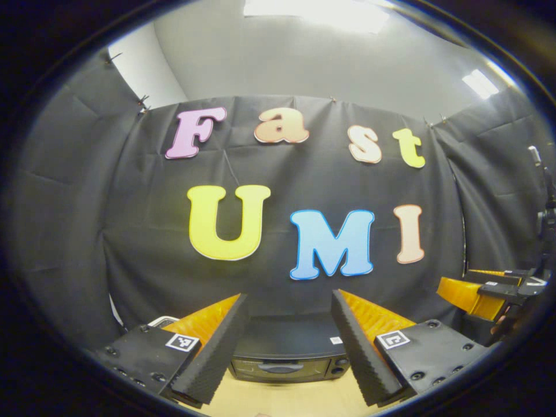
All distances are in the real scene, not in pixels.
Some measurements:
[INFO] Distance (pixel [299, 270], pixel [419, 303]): 729 mm.
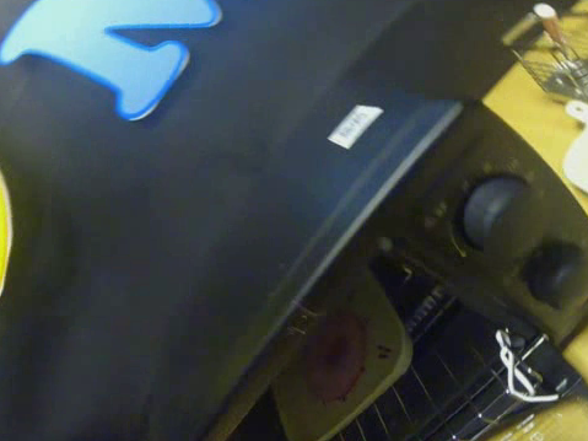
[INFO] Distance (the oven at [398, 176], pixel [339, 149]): 88 mm.
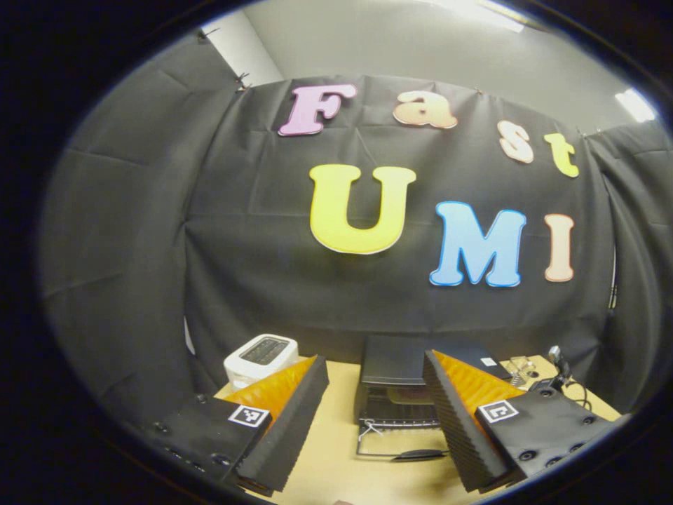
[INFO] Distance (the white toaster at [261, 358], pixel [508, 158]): 1109 mm.
